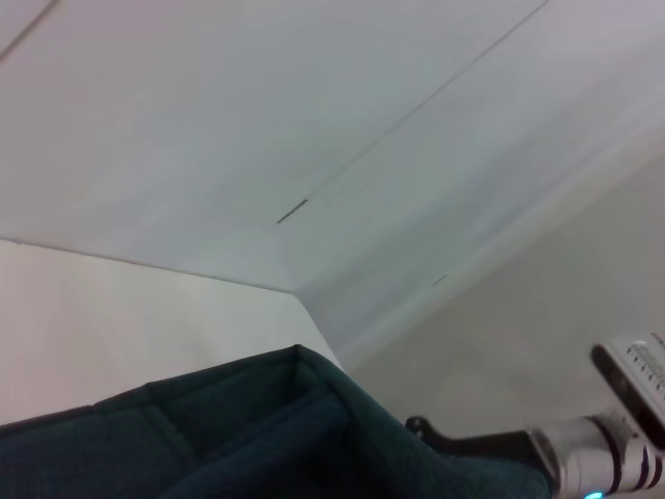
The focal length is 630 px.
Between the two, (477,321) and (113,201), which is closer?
(113,201)

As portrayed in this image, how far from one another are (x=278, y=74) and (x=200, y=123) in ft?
0.22

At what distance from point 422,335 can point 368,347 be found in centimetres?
14.7

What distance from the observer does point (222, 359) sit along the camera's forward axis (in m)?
0.61

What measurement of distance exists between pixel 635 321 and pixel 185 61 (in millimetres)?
1263

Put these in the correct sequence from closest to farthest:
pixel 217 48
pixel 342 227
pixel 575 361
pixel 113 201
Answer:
pixel 217 48
pixel 113 201
pixel 342 227
pixel 575 361

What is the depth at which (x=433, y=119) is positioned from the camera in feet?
2.14

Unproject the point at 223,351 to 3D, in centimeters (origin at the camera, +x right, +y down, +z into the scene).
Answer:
(-10.1, 9.8, 62.5)

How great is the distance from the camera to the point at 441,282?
129.1cm

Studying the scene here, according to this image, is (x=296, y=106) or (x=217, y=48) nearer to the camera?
(x=217, y=48)

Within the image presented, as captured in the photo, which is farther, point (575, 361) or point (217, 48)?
point (575, 361)

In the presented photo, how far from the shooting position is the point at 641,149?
123.7 cm

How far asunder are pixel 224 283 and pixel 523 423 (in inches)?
37.16

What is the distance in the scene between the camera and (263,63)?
443 millimetres

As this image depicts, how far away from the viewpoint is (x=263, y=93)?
18.52 inches

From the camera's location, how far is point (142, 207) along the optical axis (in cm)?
51.8

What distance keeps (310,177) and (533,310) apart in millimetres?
966

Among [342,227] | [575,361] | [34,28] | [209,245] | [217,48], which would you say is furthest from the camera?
[575,361]

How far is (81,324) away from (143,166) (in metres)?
0.13

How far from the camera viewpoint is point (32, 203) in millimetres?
444

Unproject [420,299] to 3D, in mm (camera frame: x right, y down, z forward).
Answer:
(196, 99, 1319)

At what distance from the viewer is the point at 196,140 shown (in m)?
0.48

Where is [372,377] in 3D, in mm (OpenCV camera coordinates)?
(111, 302, 1522)
